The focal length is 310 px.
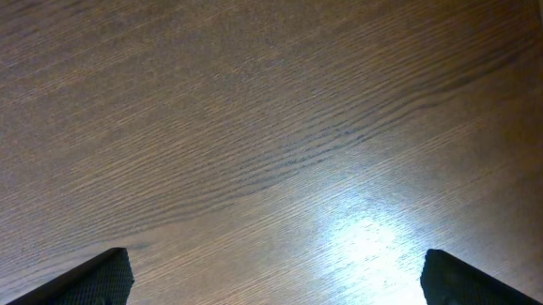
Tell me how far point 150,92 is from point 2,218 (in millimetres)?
147

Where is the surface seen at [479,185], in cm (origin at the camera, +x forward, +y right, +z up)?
(27.7, 19.1, -3.0)

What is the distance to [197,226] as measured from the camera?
0.249m

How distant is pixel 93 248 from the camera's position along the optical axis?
9.52 inches

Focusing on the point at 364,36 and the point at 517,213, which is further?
the point at 517,213

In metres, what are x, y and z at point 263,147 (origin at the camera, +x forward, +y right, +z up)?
(0.241, -0.006, 0.004)

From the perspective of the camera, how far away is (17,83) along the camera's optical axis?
207mm

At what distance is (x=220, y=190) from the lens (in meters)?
0.244

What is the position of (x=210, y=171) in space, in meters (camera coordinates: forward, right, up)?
(0.240, -0.047, -0.015)

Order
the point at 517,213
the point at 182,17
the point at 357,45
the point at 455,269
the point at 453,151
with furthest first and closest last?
the point at 517,213 > the point at 453,151 > the point at 357,45 > the point at 182,17 > the point at 455,269

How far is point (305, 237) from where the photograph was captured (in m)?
0.264

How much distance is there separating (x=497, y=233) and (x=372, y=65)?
21.0 centimetres

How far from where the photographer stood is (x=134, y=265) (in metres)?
0.250

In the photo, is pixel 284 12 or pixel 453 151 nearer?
pixel 284 12

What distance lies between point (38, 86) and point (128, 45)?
6.8 centimetres

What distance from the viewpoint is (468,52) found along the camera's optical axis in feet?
0.807

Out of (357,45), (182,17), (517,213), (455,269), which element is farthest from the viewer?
(517,213)

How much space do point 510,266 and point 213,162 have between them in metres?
0.313

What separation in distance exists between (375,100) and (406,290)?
0.615ft

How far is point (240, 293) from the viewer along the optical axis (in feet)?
0.880

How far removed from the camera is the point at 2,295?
0.241m

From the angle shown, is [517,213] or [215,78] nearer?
[215,78]

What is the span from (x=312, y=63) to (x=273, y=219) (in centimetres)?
13.0
